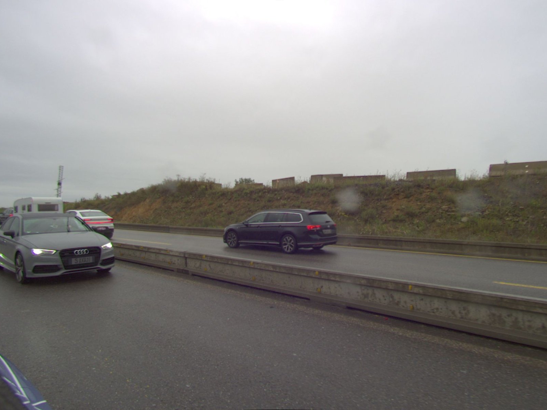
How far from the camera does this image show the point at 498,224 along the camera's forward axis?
15.6m

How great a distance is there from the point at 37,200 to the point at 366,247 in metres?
28.4

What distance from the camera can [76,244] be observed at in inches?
312

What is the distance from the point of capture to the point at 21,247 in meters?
7.41

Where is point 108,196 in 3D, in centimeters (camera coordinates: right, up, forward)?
(-2819, 145, 5894)

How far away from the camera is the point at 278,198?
26.2 meters

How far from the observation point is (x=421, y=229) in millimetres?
17169

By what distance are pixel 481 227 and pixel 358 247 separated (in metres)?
9.58

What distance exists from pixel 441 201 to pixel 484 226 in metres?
3.33

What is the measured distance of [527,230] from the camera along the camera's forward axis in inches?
595

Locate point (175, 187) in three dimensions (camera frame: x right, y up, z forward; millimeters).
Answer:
(-10115, 1822, 35595)

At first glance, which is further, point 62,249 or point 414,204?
point 414,204

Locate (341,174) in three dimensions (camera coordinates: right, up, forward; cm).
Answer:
(617, 268, 3075)

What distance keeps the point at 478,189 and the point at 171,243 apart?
16864mm

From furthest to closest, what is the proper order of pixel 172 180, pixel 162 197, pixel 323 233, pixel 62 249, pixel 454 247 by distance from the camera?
1. pixel 172 180
2. pixel 162 197
3. pixel 454 247
4. pixel 323 233
5. pixel 62 249

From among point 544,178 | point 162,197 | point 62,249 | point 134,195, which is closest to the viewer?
point 62,249

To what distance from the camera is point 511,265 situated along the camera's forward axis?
8.53 meters

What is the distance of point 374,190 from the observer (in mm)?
21530

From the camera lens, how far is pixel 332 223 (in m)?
10.2

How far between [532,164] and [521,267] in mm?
15094

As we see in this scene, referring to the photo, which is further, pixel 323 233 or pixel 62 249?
pixel 323 233

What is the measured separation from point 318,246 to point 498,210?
1191cm
